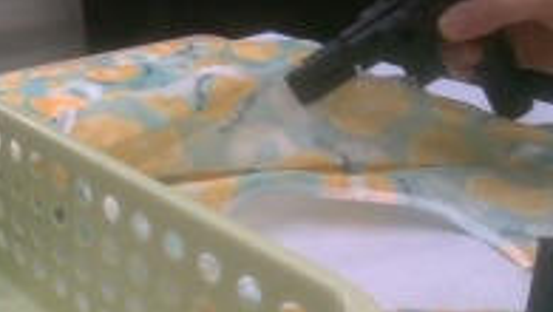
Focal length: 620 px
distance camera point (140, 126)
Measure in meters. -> It's 0.373 m away.
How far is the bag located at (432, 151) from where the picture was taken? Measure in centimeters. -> 41.5 cm, roughly.
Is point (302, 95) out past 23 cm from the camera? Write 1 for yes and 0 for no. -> 1
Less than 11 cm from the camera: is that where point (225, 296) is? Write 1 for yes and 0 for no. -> 0
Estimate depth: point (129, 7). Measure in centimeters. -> The depth is 159.4 cm.
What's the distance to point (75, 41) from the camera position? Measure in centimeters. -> About 175.2 cm.
